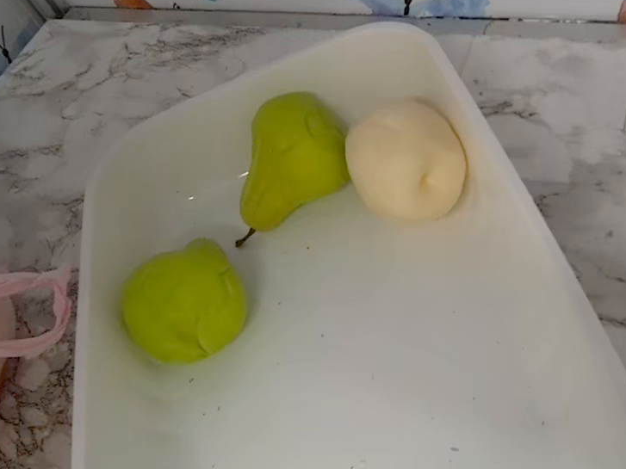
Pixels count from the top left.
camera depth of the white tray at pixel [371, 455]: 0.307 m
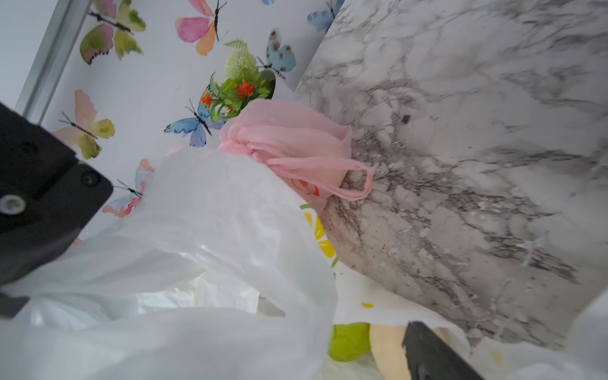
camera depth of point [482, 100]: 0.309 m
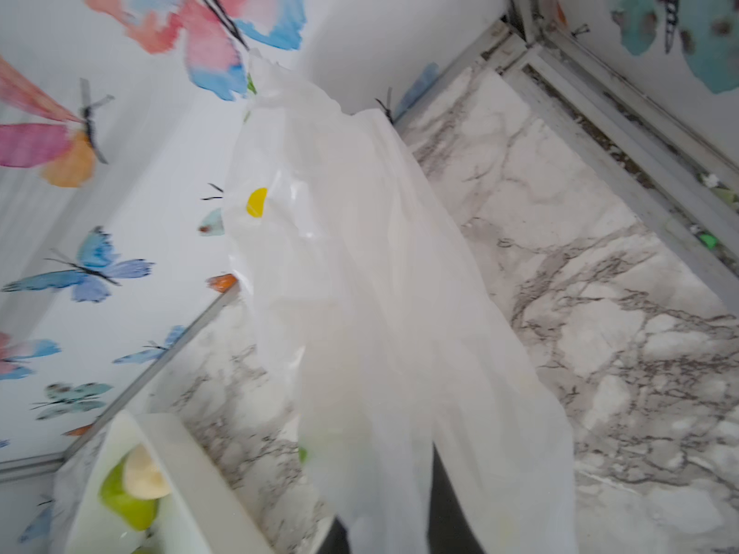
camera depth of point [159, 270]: 0.448 m
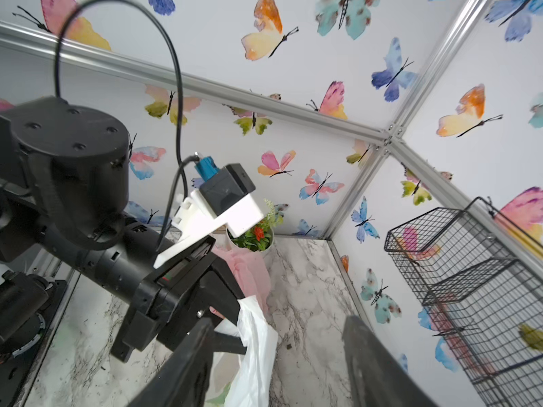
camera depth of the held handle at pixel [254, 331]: 0.166 m
